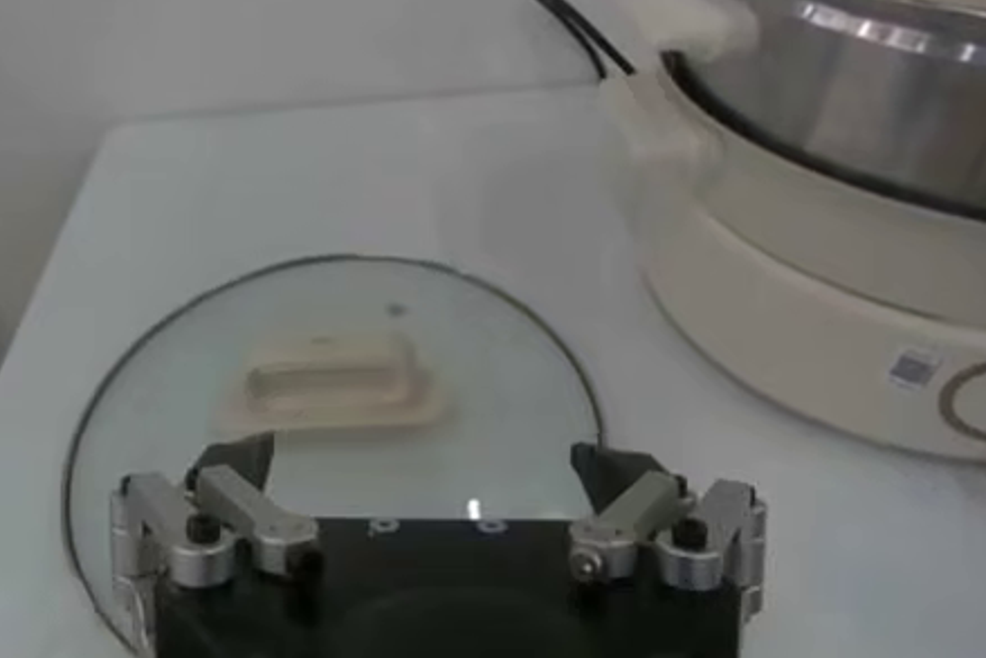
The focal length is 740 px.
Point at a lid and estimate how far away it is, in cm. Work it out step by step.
Pixel: (418, 391)
Opposite edges: (67, 477), (571, 357)
Size in pixels = sqrt((571 - 67)^2 + (477 - 357)^2) = 518 px
Actual size ≈ 28.2 cm
Depth = focal length * actual size / size in pixels = 740 * 28.2 / 518 = 40.3 cm
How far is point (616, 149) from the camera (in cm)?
59.8
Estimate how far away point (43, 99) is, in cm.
63.5
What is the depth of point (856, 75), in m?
0.286
